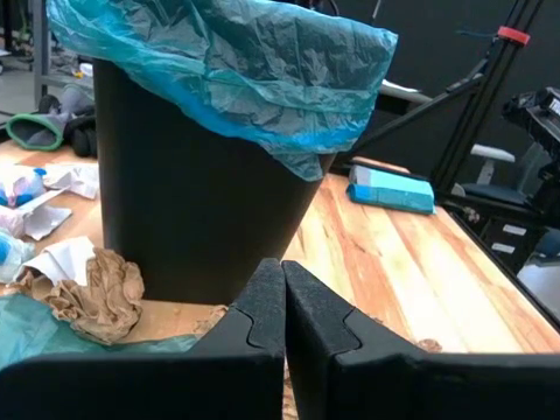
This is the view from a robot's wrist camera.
more distant: pixel (x=103, y=71) or the matt black plastic bin @ (x=188, y=210):
the matt black plastic bin @ (x=188, y=210)
the matt black plastic bin @ (x=188, y=210) → pixel (x=392, y=191) length:
20.0 inches
measured distance pixel (x=295, y=216) to pixel (x=424, y=78):
60.5 inches
pixel (x=440, y=36) depth value:
59.4 inches
pixel (x=54, y=250) depth (from camera):
10.1 inches
